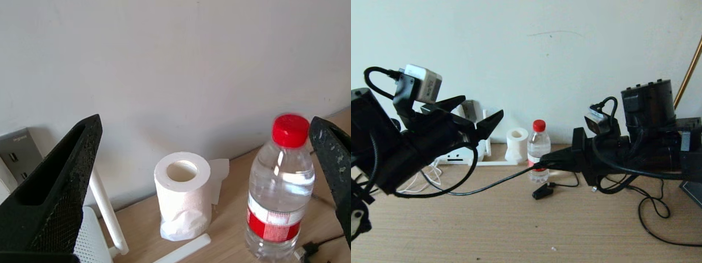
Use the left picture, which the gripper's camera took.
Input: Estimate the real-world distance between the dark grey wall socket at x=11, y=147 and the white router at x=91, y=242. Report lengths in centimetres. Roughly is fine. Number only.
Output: 17
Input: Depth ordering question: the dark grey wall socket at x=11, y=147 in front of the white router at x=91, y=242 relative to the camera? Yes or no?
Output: yes
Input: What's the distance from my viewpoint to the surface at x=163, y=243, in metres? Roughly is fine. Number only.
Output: 0.40
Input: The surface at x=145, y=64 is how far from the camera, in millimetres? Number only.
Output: 366
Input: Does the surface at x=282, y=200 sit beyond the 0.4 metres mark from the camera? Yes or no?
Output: no
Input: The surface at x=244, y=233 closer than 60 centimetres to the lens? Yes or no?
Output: yes
